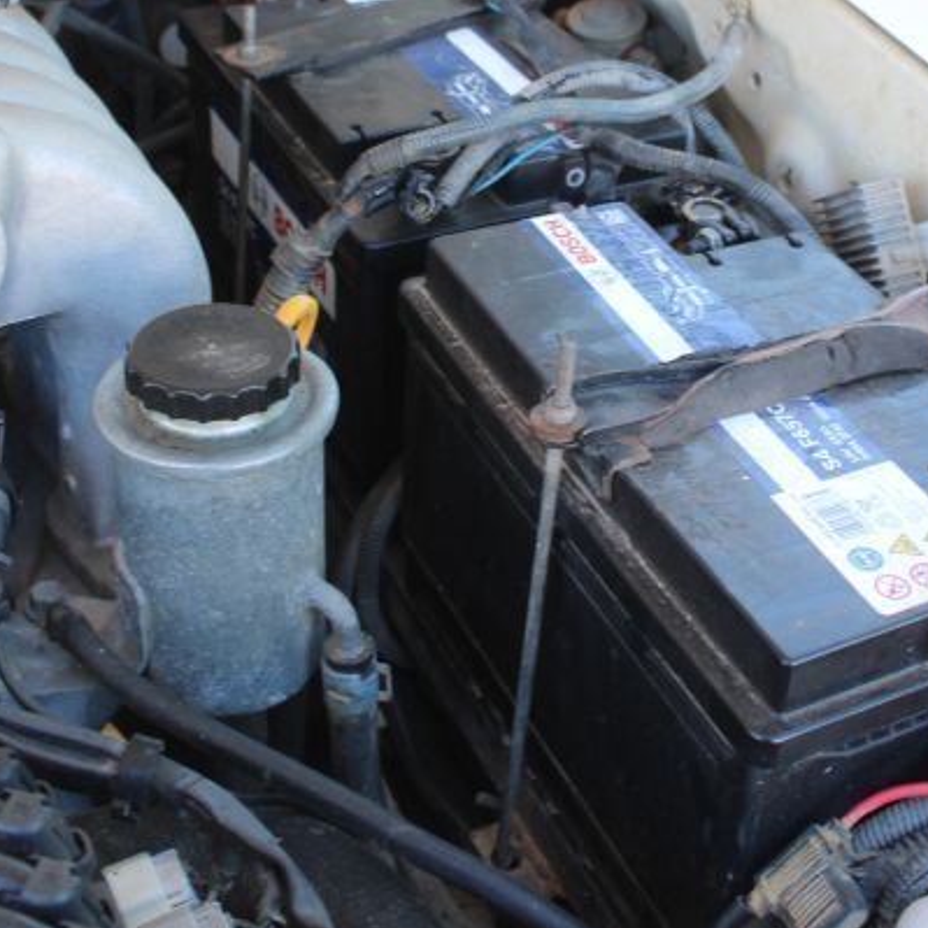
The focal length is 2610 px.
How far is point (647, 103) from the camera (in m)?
1.16
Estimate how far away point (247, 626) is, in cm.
97.4
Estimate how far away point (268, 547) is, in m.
0.95
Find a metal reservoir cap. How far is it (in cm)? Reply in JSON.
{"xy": [212, 363], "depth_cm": 92.4}
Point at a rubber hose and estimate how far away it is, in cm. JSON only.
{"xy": [464, 133], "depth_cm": 109.9}
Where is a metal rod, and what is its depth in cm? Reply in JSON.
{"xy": [536, 596], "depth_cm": 97.0}
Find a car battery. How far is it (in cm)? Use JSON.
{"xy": [345, 117], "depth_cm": 116.5}
